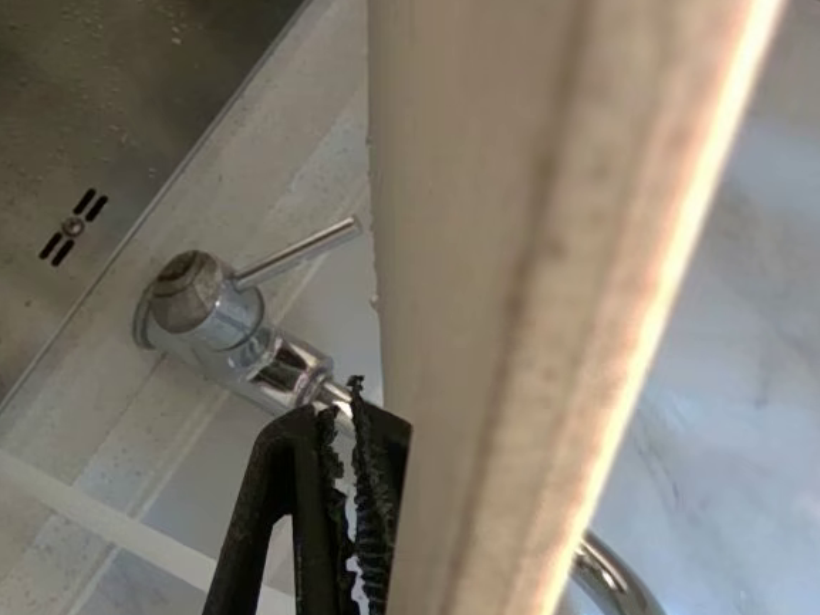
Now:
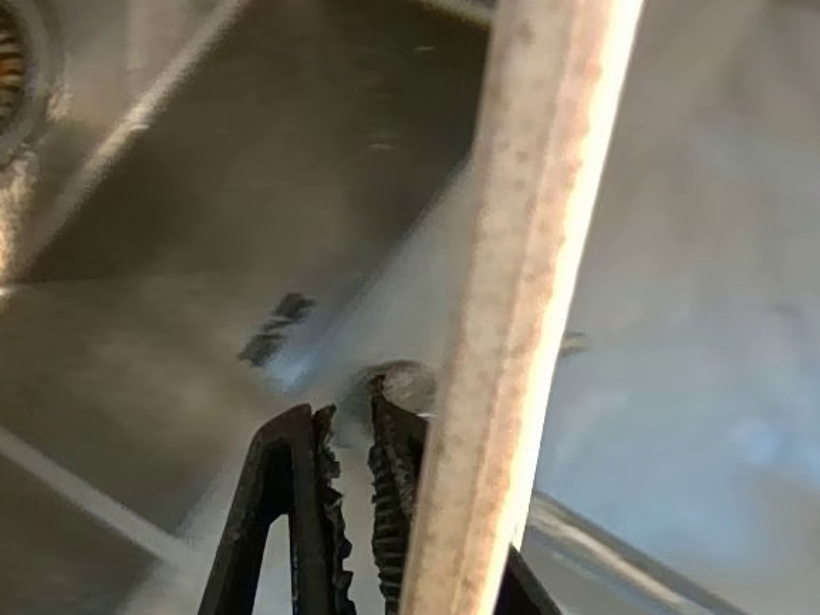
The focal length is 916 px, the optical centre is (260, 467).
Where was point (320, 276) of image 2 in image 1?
[118, 173]
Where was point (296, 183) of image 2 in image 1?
[94, 78]
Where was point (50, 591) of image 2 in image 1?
out of view
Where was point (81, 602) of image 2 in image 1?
out of view
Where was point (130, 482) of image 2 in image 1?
out of view
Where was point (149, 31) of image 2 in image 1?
out of view
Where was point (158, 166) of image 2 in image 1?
out of view
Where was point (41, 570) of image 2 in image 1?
out of view
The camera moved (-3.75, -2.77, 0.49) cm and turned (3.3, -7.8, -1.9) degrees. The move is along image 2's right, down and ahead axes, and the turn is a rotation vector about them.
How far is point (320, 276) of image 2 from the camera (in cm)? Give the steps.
Same point in image 1: (118, 173)
Lens distortion: small
With the camera's turn undone = (118, 173) rotated by (-3.3, 7.8, 1.9) degrees = (254, 231)
Shift in x = 254 - 320 = -66 px
Pixels from centre = 254 - 260 = -6 px
Depth = (focal length · move right - pixels from centre · move ahead) / shift = (916 · (-3.75) - (-6) · 0.49) / (-66) = (-3435 - (-2.94)) / (-66) = -3432.06 / (-66) = 52.0 cm
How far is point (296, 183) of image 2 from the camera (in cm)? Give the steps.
Same point in image 1: (94, 78)
Lens distortion: small
With the camera's turn undone = (94, 78) rotated by (-3.3, 7.8, 1.9) degrees = (234, 141)
Shift in x = 234 - 296 = -62 px
Pixels from centre = 234 - 260 = -26 px
Depth = (focal length · move right - pixels from centre · move ahead) / shift = (916 · (-3.75) - (-26) · 0.49) / (-62) = (-3435 - (-12.74)) / (-62) = -3422.26 / (-62) = 55.2 cm
